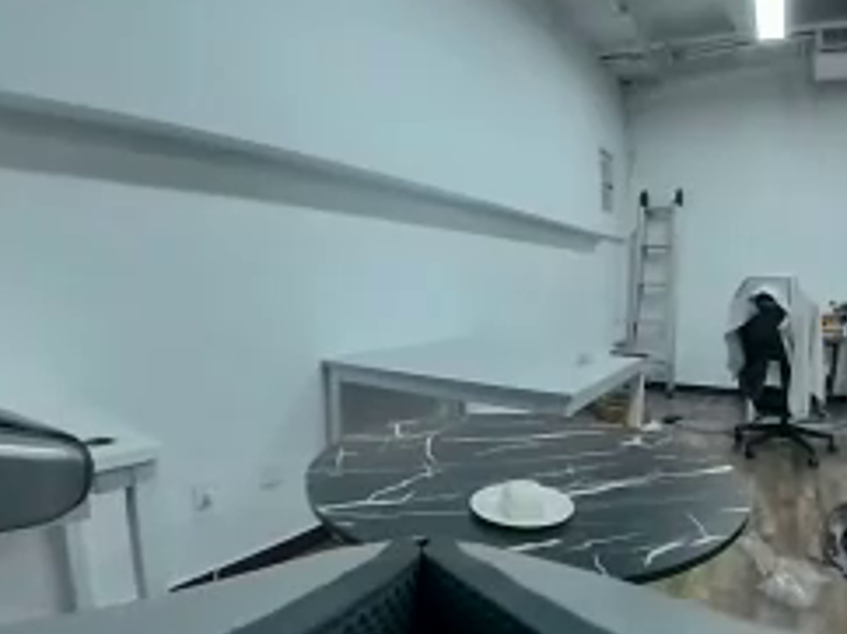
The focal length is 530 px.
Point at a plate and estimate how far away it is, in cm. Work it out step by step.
Location: (526, 502)
Edge pixels: (470, 506), (572, 506)
Size in the image = 572 - 470 = 102 px
True size ~ 15.5 cm
Depth = focal length * true size / size in the image = 530 * 15.5 / 102 = 80.5 cm
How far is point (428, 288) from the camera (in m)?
2.520
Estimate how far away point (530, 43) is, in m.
3.165
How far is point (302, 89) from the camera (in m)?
1.686
